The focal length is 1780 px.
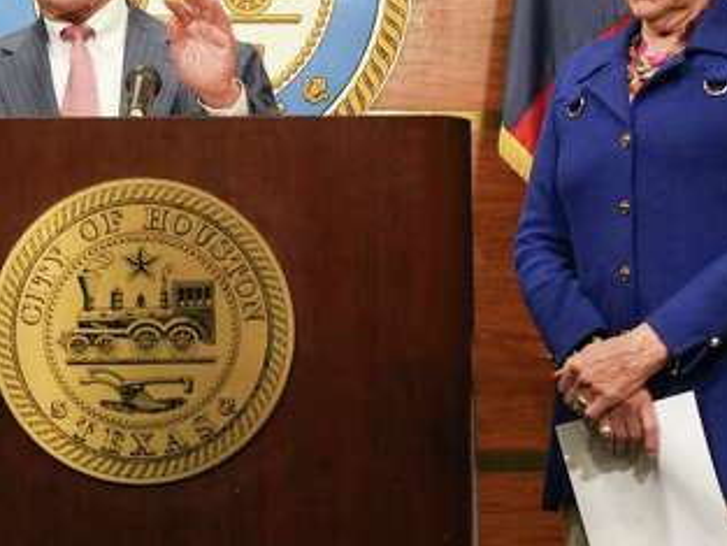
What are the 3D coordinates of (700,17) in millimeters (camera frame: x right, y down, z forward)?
(437, -337, 2461)

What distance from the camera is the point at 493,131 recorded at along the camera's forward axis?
3.72m

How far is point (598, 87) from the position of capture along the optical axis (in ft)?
8.20

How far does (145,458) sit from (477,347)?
2056 millimetres

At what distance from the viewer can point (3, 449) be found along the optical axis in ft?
5.46

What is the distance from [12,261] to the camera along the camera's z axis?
1671mm

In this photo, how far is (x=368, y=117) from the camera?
5.66 ft

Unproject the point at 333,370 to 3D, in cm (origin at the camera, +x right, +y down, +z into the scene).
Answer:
(-3, 9, 171)

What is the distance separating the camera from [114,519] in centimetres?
167

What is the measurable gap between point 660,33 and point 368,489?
102 centimetres

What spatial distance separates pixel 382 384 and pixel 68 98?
878 mm

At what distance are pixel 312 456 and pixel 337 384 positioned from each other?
7 centimetres

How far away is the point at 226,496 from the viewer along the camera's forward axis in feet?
5.54

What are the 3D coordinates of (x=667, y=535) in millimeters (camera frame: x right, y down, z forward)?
(380, 334, 2347)

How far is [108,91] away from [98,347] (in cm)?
83

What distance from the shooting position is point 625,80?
248 centimetres

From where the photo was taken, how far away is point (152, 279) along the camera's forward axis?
1.68 metres

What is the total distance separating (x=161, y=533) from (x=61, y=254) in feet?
0.92
